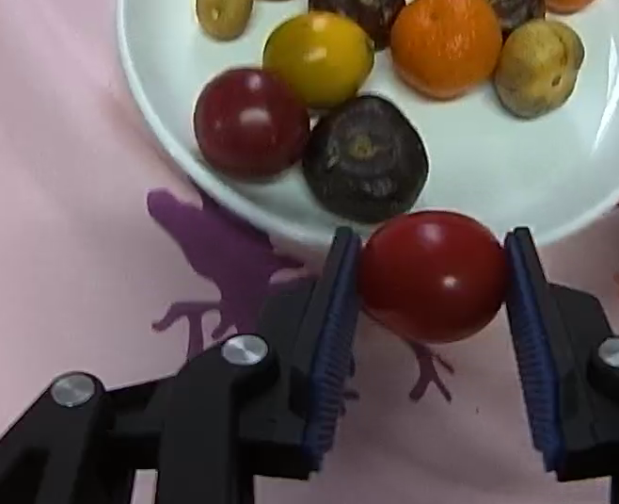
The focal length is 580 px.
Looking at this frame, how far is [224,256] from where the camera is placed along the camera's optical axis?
219 millimetres

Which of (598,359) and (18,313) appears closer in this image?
(598,359)

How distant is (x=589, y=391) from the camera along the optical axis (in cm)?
7.7

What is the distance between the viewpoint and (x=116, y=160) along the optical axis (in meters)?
0.230

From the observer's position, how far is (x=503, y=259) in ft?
0.383

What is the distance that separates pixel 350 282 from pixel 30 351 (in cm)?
15.9

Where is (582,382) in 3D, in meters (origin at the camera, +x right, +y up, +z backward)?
(0.039, -0.021, -0.078)

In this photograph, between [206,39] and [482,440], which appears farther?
[206,39]

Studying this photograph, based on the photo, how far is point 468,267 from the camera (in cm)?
11.4

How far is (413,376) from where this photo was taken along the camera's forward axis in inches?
8.44

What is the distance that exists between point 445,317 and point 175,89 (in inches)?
6.08

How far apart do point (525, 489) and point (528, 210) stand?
114mm

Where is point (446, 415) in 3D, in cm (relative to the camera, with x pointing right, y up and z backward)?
(4.8, -6.4, -21.1)

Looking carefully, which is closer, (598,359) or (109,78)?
(598,359)

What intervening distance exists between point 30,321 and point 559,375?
0.200m

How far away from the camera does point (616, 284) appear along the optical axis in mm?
225

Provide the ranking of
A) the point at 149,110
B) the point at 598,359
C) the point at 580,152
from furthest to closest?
the point at 580,152 > the point at 149,110 > the point at 598,359

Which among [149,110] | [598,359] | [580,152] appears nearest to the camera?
[598,359]

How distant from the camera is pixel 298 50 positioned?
0.201 metres

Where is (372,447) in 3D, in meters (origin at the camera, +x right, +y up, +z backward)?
(0.020, -0.074, -0.209)

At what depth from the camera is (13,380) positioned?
20.8cm

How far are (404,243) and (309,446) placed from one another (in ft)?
0.172
